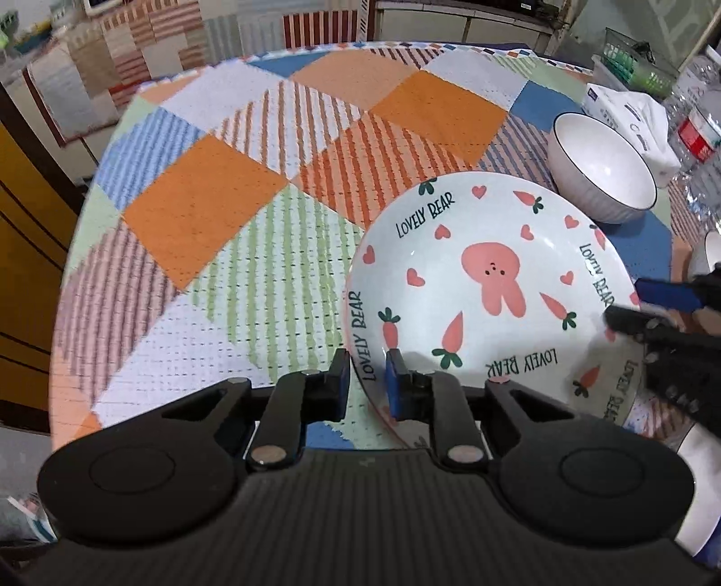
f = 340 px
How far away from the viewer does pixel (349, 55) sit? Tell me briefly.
The camera is separated from pixel (349, 55) by 14.8 inches.

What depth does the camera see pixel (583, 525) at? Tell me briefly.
The distance between the lens and pixel (583, 525) is 1.3 inches.

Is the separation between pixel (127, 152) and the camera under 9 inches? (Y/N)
N.

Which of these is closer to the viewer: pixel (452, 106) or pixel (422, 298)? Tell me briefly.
Depth-wise, of pixel (452, 106) and pixel (422, 298), the nearer is pixel (422, 298).

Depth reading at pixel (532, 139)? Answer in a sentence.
As far as I can tell, pixel (532, 139) is 12.4 inches from the camera.

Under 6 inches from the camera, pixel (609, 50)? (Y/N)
N.

